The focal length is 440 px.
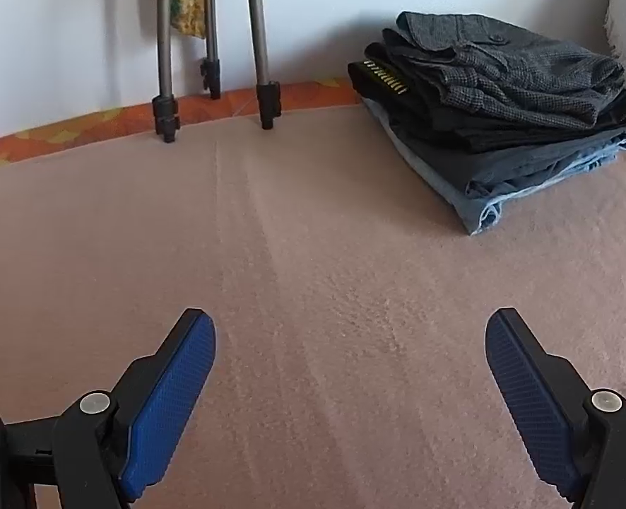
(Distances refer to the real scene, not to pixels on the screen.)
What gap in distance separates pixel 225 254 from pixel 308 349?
10.4 centimetres

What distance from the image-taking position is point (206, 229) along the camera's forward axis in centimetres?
34.9

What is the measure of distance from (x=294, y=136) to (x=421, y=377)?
0.287m

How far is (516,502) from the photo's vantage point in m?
0.199

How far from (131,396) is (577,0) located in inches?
31.70

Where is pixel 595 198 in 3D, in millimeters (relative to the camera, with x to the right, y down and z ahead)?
(298, -52, 389)

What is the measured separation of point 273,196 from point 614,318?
0.307 meters

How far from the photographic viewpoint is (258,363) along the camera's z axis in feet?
0.877

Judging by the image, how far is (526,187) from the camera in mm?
340

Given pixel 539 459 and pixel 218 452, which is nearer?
pixel 539 459

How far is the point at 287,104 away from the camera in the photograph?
1.612ft

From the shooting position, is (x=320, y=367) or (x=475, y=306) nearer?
(x=320, y=367)

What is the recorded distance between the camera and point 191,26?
0.404 meters

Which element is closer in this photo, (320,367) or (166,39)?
(320,367)

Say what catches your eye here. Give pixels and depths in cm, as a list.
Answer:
- pink blanket (289, 295): 30.6 cm

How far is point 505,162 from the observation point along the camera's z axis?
0.316 metres

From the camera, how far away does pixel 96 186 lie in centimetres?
38.4

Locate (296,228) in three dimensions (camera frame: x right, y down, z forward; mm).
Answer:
(-13, -21, 351)
